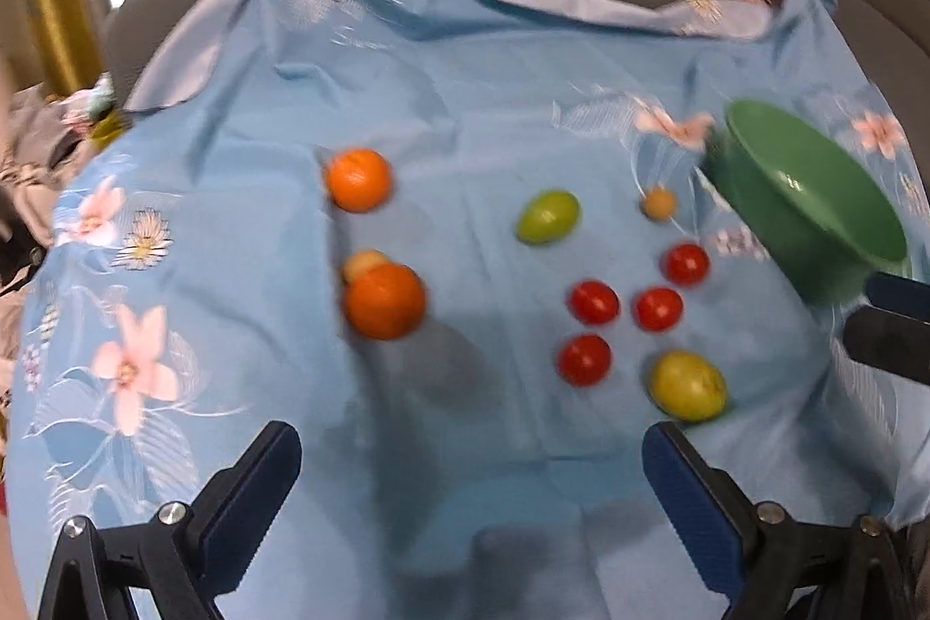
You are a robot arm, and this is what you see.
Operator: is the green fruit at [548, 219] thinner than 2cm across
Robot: No.
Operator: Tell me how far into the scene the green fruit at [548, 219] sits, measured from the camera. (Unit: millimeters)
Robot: Approx. 251mm.
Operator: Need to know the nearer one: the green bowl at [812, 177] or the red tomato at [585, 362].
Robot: The red tomato.
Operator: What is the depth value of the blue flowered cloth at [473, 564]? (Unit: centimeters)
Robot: Approx. 13.7cm.
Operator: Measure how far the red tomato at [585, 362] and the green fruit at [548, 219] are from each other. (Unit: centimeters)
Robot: Approx. 9.6cm.
